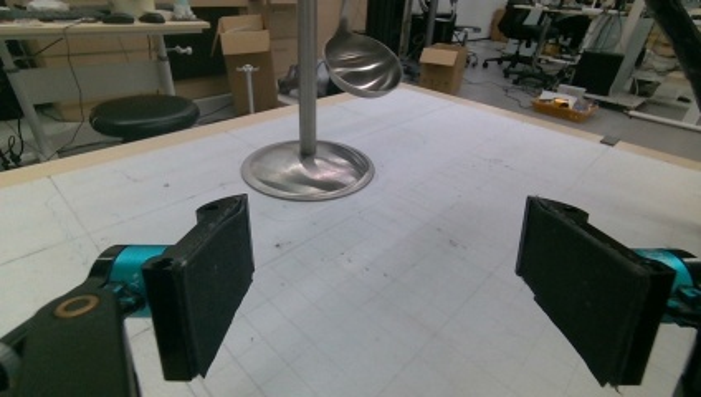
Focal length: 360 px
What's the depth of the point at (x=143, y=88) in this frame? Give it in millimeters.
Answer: 1824 millimeters
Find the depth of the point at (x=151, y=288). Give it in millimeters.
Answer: 65 millimeters
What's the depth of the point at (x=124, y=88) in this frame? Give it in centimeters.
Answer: 177.3 centimeters
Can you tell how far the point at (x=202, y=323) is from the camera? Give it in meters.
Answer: 0.071 meters
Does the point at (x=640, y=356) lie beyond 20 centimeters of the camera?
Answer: no
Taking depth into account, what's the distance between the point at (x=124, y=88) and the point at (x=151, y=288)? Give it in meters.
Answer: 2.103 meters
